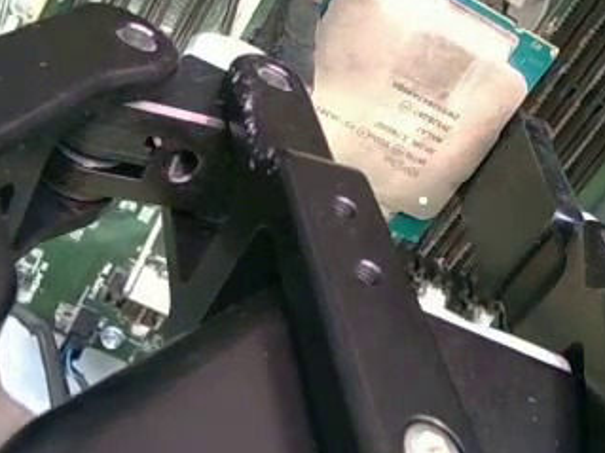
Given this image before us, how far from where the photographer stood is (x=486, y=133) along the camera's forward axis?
14.5 cm

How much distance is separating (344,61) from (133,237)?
132mm

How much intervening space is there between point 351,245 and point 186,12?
14.6 cm

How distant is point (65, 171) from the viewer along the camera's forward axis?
99mm

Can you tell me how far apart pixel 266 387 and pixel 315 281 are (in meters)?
0.011

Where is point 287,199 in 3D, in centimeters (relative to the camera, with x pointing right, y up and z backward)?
(-0.2, 0.3, -8.5)

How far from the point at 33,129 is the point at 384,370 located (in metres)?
0.045

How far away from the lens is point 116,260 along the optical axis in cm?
25.4

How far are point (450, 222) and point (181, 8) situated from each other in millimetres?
106

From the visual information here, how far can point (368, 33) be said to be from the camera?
0.135 meters

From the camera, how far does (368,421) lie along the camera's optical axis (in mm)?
63

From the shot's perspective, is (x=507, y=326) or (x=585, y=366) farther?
(x=507, y=326)

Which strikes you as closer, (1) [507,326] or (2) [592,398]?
(2) [592,398]

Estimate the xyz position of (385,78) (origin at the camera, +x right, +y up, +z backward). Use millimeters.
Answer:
(16, 28, -140)

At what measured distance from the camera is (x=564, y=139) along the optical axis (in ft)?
0.736

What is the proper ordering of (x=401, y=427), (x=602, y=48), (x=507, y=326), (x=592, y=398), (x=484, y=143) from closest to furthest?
(x=401, y=427), (x=592, y=398), (x=507, y=326), (x=484, y=143), (x=602, y=48)

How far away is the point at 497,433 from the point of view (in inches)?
3.07

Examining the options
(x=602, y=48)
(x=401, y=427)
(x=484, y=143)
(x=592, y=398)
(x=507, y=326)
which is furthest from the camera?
(x=602, y=48)

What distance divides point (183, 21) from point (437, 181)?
9.7cm

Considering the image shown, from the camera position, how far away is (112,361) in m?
0.280

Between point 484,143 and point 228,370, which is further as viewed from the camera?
point 484,143

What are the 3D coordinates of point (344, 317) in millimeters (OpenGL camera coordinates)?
(4, -8, -72)

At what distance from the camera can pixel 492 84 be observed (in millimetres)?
140
